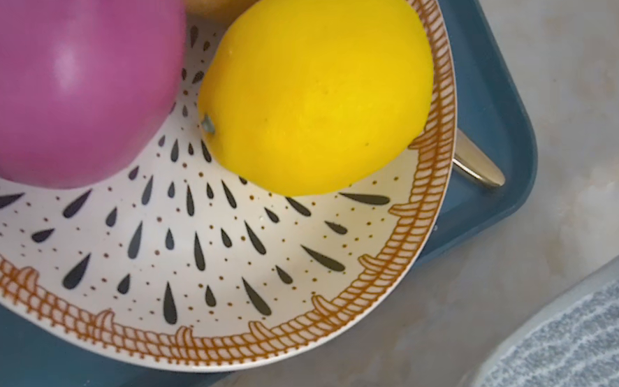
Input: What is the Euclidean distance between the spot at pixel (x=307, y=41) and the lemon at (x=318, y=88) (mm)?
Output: 13
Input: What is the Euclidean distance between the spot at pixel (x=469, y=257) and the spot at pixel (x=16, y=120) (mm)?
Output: 209
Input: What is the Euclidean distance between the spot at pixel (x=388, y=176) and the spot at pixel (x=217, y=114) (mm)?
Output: 77
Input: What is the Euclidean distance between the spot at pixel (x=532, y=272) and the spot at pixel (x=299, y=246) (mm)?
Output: 141
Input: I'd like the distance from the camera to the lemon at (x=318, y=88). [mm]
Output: 153
